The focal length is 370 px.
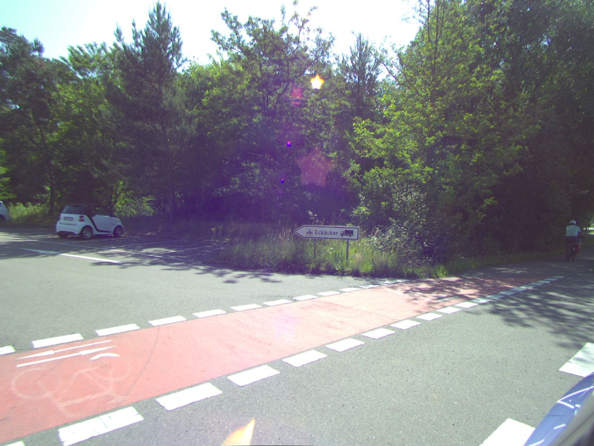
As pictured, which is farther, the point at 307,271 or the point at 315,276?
the point at 307,271

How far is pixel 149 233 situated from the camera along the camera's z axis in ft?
60.9

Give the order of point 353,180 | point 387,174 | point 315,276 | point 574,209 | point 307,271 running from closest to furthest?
point 315,276 → point 307,271 → point 387,174 → point 353,180 → point 574,209

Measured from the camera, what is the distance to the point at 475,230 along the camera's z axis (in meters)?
16.3

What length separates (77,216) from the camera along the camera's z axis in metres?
15.5

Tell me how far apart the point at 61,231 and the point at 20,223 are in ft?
25.1

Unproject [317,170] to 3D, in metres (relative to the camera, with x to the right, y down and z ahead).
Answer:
(1.19, -2.90, 21.30)

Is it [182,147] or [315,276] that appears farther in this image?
[182,147]

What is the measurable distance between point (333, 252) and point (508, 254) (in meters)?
8.95

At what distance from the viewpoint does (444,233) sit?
1554 centimetres

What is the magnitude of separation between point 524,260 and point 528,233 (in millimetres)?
7856

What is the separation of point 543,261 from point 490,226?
3.54 meters

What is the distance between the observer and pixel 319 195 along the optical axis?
1973cm

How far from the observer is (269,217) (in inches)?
843

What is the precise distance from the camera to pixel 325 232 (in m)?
11.5

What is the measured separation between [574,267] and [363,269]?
8.10m

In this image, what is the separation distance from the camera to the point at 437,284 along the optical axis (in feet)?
29.5

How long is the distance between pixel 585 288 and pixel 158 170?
20499mm

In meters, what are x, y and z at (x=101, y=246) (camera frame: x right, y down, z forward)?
(-7.33, 0.85, 13.41)

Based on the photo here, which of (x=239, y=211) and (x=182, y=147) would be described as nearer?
(x=182, y=147)

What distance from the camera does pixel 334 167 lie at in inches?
800

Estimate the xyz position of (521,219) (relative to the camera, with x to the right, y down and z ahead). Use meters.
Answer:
(10.97, -0.17, 18.88)

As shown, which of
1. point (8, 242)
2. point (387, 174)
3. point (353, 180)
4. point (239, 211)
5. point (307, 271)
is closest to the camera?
point (307, 271)
